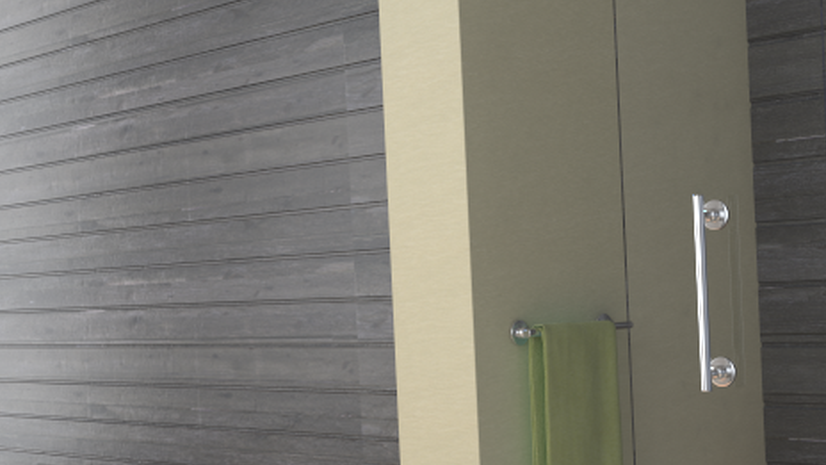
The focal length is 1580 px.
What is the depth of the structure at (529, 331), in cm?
291.0
